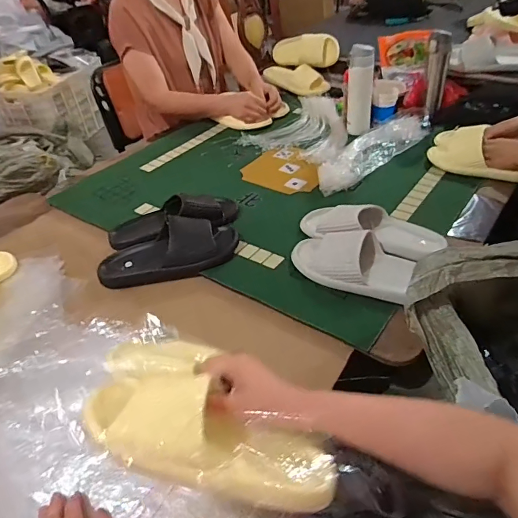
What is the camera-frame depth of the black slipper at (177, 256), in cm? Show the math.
Edge pixels: (98, 265), (238, 243)
Actual size across the view ≈ 27.7 cm
Apparent size = √((238 − 98)² + (265 − 243)²) = 142 px
Focal length ≈ 430 px
Distance = focal length × actual size / apparent size = 430 × 27.7 / 142 = 83.9 cm
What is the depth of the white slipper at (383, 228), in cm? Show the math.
Edge pixels: (306, 214), (447, 246)
Actual size across the view ≈ 28.6 cm
Apparent size = √((447 − 306)² + (246 − 214)²) = 145 px
Distance = focal length × actual size / apparent size = 430 × 28.6 / 145 = 84.8 cm
